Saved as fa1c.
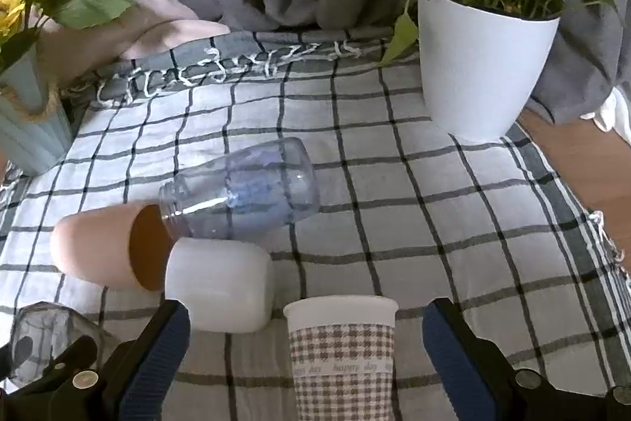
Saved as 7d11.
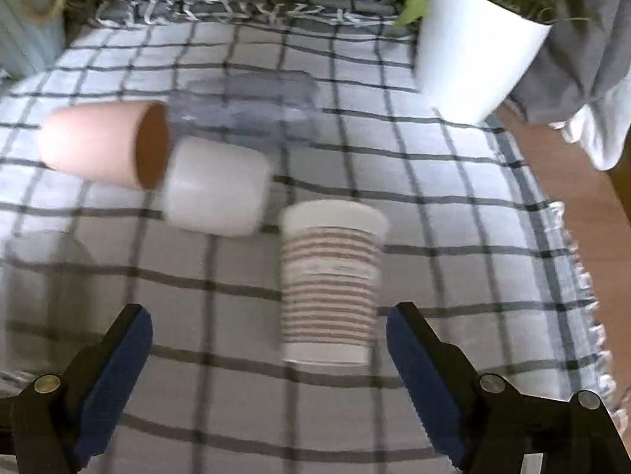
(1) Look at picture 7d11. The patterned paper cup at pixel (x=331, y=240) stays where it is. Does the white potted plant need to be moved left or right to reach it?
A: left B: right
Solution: A
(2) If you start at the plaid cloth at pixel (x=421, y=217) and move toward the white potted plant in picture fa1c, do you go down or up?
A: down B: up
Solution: B
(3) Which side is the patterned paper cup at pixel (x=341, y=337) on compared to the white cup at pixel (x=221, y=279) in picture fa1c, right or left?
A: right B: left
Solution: A
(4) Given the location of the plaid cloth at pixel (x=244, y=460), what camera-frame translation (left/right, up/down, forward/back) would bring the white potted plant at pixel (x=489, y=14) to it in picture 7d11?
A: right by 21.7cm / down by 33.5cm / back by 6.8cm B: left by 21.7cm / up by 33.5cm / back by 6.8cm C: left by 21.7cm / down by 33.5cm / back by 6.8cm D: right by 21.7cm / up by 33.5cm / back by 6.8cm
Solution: C
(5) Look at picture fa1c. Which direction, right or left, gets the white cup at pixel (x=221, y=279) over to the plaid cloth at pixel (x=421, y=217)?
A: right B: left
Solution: A
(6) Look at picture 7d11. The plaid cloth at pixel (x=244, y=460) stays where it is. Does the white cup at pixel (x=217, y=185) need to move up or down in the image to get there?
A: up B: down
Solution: B
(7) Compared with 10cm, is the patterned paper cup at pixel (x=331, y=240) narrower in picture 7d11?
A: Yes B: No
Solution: A
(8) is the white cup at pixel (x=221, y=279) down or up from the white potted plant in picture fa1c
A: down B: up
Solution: A
